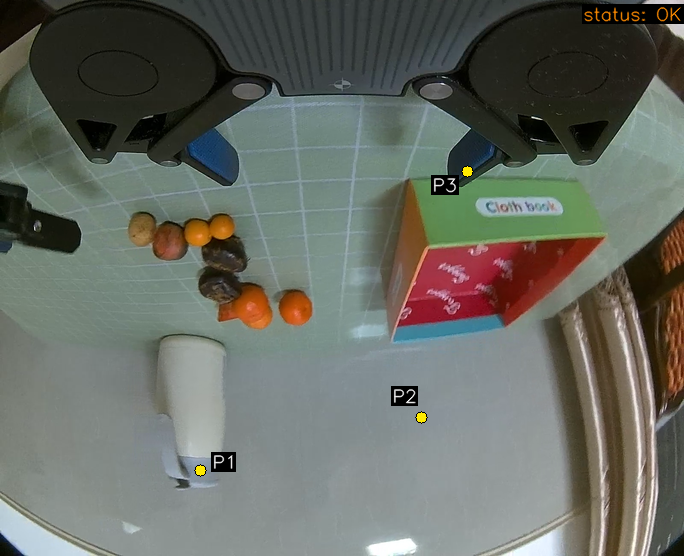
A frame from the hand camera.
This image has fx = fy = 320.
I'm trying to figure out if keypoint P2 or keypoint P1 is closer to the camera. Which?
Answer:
Keypoint P1 is closest.
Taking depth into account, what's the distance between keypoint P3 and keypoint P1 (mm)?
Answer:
Straight line: 539 mm.
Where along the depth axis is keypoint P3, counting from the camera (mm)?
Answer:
Around 113 mm.
